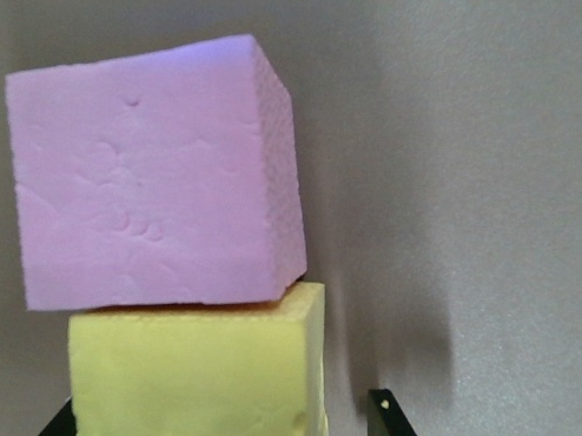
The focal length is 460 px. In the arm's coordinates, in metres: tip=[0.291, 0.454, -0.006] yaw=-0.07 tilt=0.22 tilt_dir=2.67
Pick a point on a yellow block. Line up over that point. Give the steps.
Yellow block: at (199, 400)
Where the gripper would land: (234, 396)
Gap right in the picture ≈ 0.008 m, ignoring height (the point only appears left of the landing spot because of the viewpoint)
Gap up in the picture ≈ 0.024 m
Picture right, in the arm's axes = (cos(yaw), sin(yaw)) = (cos(-0.07), sin(-0.07)) = (0.998, -0.070)
Picture up, in the arm's axes = (-sin(yaw), cos(yaw)) = (0.070, 0.998)
Move = gap right × picture right + gap up × picture up = 0.008 × (0.998, -0.070) + 0.024 × (0.070, 0.998) = (0.010, 0.023) m
New position = tip + move = (0.291, 0.454) + (0.010, 0.023) = (0.301, 0.477) m
Length of the move = √(0.010² + 0.023²) = 0.025 m
Lined up already (within 0.02 m)? 0.025 ≥ 0.02, so no
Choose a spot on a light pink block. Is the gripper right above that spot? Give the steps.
Light pink block: at (156, 158)
Where the gripper would land: (234, 396)
Gap right in the picture ≈ -0.002 m
Gap up in the picture ≈ 0.078 m
Picture right, in the arm's axes = (cos(yaw), sin(yaw)) = (cos(-0.07), sin(-0.07)) = (0.998, -0.070)
Picture up, in the arm's axes = (-sin(yaw), cos(yaw)) = (0.070, 0.998)
Move = gap right × picture right + gap up × picture up = -0.002 × (0.998, -0.070) + 0.078 × (0.070, 0.998) = (0.003, 0.078) m
New position = tip + move = (0.291, 0.454) + (0.003, 0.078) = (0.294, 0.532) m
Length of the move = √(0.003² + 0.078²) = 0.078 m
Lined up (within 0.02 m)? 0.078 ≥ 0.02, so no
